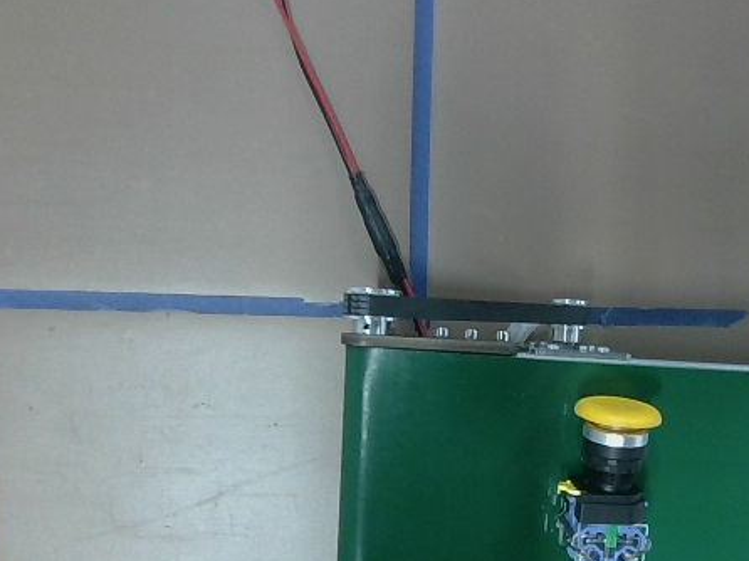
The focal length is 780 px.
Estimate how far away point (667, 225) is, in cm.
43.3
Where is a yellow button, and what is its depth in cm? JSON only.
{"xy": [613, 414], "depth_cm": 36.0}
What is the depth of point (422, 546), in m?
0.369
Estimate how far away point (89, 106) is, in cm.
40.1
